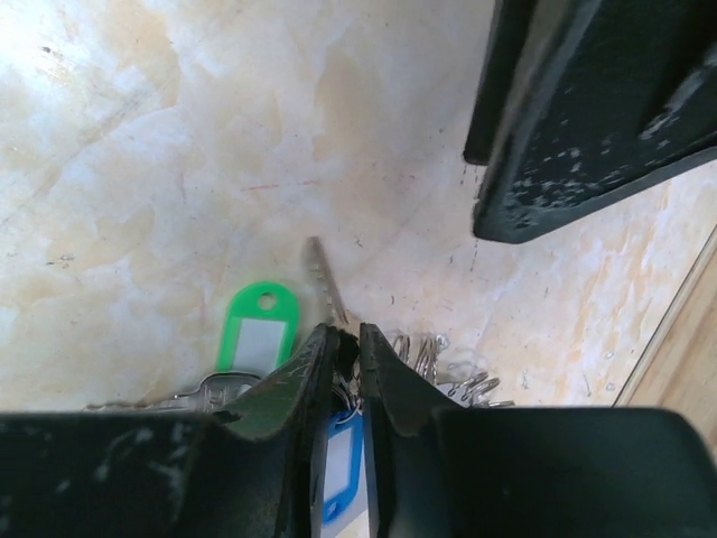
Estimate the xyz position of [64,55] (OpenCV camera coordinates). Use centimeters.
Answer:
(-6.6, -4.9, 9.7)

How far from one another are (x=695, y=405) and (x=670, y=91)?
0.781ft

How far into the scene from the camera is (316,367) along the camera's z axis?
0.106 metres

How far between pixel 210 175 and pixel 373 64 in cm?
5.9

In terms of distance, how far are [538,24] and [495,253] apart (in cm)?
12.3

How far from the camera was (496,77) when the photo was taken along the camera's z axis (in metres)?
0.106

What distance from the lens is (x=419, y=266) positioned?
0.163m

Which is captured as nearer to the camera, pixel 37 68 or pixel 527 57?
pixel 527 57

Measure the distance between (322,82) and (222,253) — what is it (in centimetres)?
5.7

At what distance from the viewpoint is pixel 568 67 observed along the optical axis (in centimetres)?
6.5

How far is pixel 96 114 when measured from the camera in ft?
0.338

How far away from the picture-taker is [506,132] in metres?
0.076

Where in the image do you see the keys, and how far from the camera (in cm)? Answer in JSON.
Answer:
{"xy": [258, 328], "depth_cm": 13.8}

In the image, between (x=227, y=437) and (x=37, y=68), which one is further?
(x=37, y=68)

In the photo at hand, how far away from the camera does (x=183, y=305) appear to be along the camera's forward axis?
0.126m

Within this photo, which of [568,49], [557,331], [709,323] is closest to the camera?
[568,49]

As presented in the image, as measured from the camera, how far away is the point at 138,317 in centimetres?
12.1

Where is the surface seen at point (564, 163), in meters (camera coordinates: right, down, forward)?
(0.037, -0.020, 0.079)
